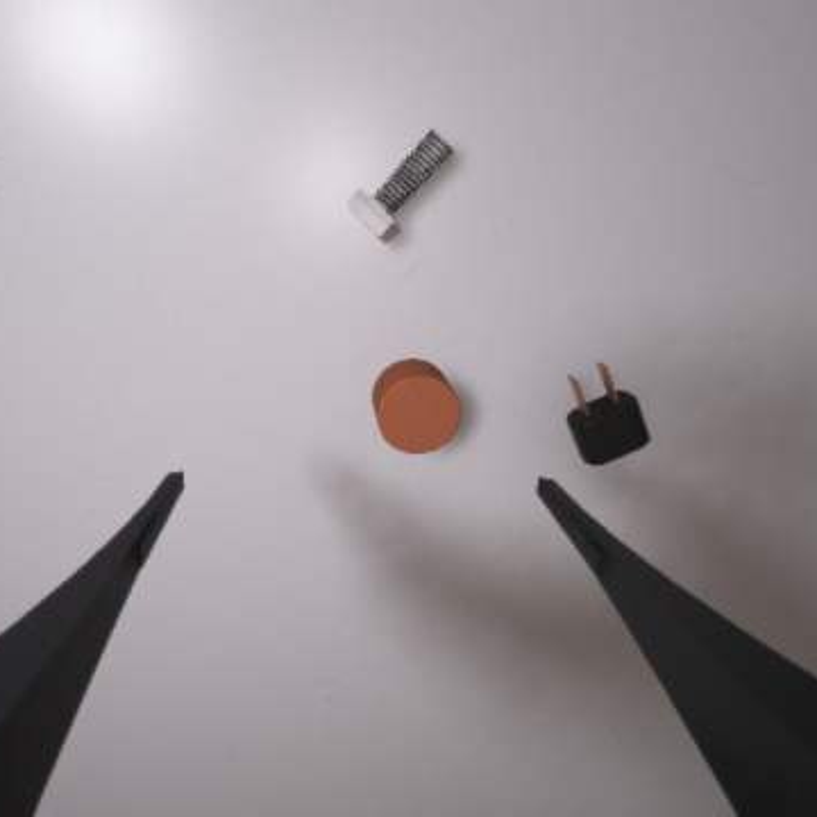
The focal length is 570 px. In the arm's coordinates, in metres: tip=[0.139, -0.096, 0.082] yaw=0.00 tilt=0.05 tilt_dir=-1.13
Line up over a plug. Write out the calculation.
Plug: pixel (607, 423)
Where the gripper would land: (346, 377)
Offset right in the picture: about 0.108 m
Offset up in the picture: about -0.013 m
Picture right, in the arm's axes = (cos(yaw), sin(yaw)) = (cos(0.00), sin(0.00)) = (1.000, 0.000)
Picture up, in the arm's axes = (-sin(yaw), cos(yaw)) = (0.000, 1.000)
Move = offset right * picture right + offset up * picture up = 0.108 * (1.000, 0.000) + (-0.013) * (0.000, 1.000) = (0.108, -0.013) m
Goal = tip + move = (0.139, -0.096) + (0.108, -0.013) = (0.247, -0.109) m
Distance to move = sqrt(0.108^2 + (-0.013)^2) = 0.109 m
Already lined up (within 0.02 m)? 0.109 >= 0.02, so no
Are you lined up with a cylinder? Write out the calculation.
Cylinder: pixel (416, 407)
Where the gripper would land: (346, 377)
Offset right in the picture: about 0.027 m
Offset up in the picture: about -0.004 m
Picture right, in the arm's axes = (cos(yaw), sin(yaw)) = (cos(0.00), sin(0.00)) = (1.000, 0.000)
Picture up, in the arm's axes = (-sin(yaw), cos(yaw)) = (0.000, 1.000)
Move = offset right * picture right + offset up * picture up = 0.027 * (1.000, 0.000) + (-0.004) * (0.000, 1.000) = (0.027, -0.004) m
Goal = tip + move = (0.139, -0.096) + (0.027, -0.004) = (0.166, -0.100) m
Distance to move = sqrt(0.027^2 + (-0.004)^2) = 0.027 m
Lined up (within 0.02 m)? 0.027 >= 0.02, so no
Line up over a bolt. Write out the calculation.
Bolt: pixel (400, 187)
Where the gripper would land: (346, 377)
Offset right in the picture: about 0.017 m
Offset up in the picture: about 0.076 m
Picture right, in the arm's axes = (cos(yaw), sin(yaw)) = (cos(0.00), sin(0.00)) = (1.000, 0.000)
Picture up, in the arm's axes = (-sin(yaw), cos(yaw)) = (0.000, 1.000)
Move = offset right * picture right + offset up * picture up = 0.017 * (1.000, 0.000) + 0.076 * (0.000, 1.000) = (0.017, 0.076) m
Goal = tip + move = (0.139, -0.096) + (0.017, 0.076) = (0.156, -0.020) m
Distance to move = sqrt(0.017^2 + 0.076^2) = 0.078 m
Already lined up (within 0.02 m)? 0.078 >= 0.02, so no
